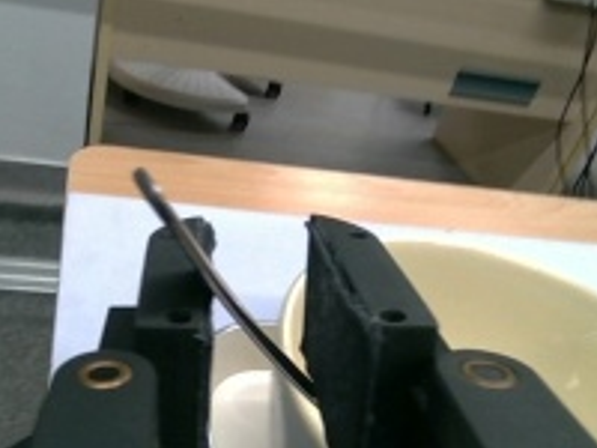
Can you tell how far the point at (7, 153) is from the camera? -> 130 cm
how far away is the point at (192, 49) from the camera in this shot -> 133 cm
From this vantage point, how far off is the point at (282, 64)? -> 141 cm
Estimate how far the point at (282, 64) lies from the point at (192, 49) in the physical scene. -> 20 cm
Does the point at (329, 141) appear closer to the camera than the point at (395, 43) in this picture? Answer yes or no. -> no
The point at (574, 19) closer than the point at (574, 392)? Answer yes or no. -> no
